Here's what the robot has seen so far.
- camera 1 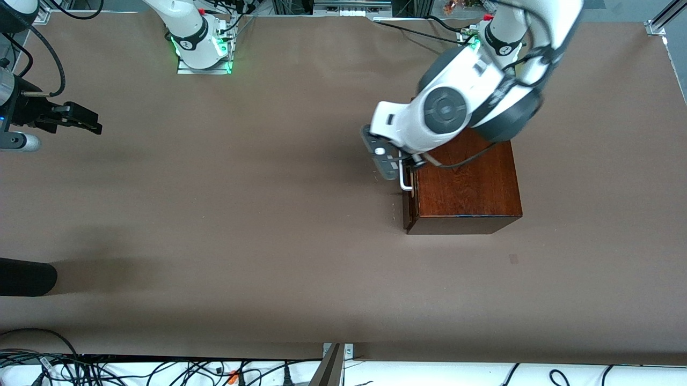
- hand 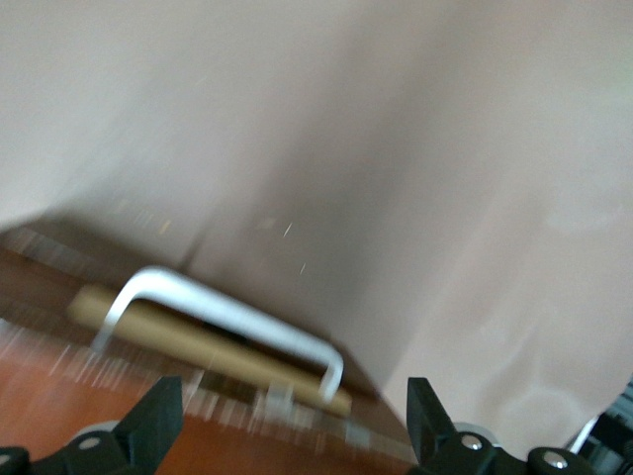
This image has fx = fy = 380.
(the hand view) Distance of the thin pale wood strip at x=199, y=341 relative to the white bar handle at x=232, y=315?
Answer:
0.035 m
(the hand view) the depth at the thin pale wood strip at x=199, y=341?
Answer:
0.242 m
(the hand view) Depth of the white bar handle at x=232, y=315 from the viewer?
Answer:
0.272 m
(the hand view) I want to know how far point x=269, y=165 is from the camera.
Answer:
0.399 m
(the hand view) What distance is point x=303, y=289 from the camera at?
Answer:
0.438 m
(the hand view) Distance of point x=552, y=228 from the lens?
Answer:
0.531 m
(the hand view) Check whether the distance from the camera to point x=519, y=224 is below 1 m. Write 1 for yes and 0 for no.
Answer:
1
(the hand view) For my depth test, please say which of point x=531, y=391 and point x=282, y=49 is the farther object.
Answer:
point x=531, y=391
